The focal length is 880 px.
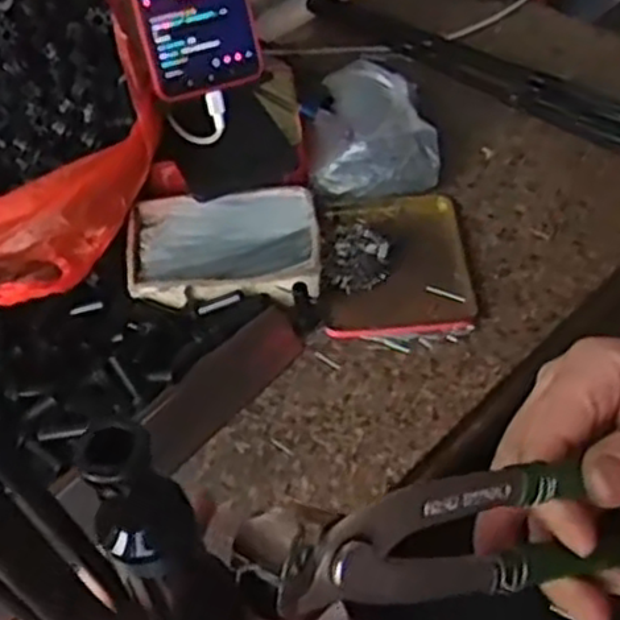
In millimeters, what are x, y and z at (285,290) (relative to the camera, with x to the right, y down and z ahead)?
(-16, -13, 579)

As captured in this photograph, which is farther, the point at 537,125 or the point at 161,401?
the point at 537,125

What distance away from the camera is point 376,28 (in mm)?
777

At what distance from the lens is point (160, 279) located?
582mm

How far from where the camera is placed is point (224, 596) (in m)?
0.196

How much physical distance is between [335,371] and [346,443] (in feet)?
0.175

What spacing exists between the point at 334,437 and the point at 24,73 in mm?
323

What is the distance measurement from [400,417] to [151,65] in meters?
0.278

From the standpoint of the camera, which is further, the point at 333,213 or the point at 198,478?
the point at 333,213

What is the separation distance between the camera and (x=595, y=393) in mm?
300

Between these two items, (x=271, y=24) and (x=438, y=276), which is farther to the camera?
(x=271, y=24)

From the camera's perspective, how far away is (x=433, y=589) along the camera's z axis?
0.826ft

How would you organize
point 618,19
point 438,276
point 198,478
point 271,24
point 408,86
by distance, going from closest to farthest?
point 198,478
point 438,276
point 408,86
point 271,24
point 618,19

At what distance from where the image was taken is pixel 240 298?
566 mm

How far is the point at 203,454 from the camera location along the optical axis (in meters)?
0.532

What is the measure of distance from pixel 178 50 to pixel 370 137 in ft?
0.481

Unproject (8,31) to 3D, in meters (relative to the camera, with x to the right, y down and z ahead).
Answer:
(-0.208, -0.193, 0.595)

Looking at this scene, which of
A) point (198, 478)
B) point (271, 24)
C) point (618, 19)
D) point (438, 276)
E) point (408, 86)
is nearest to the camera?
point (198, 478)

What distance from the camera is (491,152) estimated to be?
0.685m

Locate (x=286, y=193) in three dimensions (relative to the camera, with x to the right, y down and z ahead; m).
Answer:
(-0.017, -0.083, 0.622)

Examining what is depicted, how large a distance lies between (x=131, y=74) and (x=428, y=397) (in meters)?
0.286

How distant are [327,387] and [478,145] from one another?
25.5 cm

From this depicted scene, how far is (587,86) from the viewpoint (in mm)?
722
